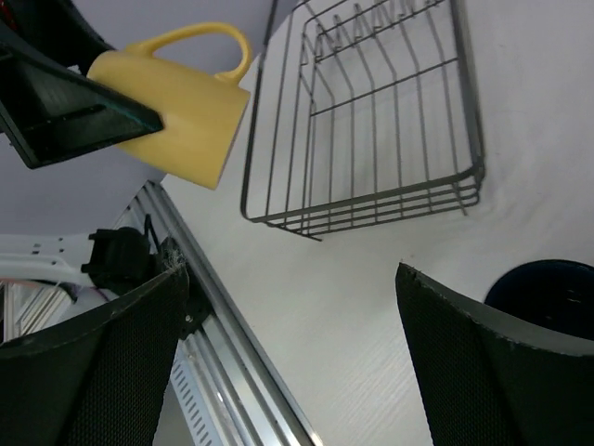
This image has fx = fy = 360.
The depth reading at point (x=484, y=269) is 0.342 meters.
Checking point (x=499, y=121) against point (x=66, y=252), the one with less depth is point (x=499, y=121).
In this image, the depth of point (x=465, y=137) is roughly 0.399 meters.
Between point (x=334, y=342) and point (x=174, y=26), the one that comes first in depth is point (x=334, y=342).
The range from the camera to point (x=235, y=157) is 0.648 meters.
